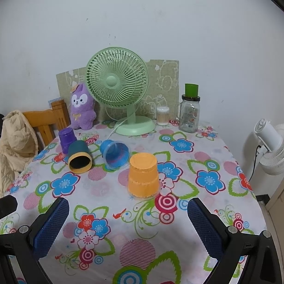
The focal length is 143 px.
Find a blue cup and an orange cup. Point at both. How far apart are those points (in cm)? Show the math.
Blue cup: pixel (115, 154), depth ≈ 41.9 cm
Orange cup: pixel (143, 175), depth ≈ 25.9 cm
Offset across the image ≈ 7.9 cm
Depth offset = 41.9 − 25.9 = 16.0 cm
Total distance = √(offset across the image² + depth offset²) = √(7.9² + 16.0²) = 17.8 cm
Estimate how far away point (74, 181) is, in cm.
35.4
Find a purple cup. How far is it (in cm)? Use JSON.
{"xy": [67, 140], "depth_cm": 43.6}
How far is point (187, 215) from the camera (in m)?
0.24
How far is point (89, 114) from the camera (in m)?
0.60
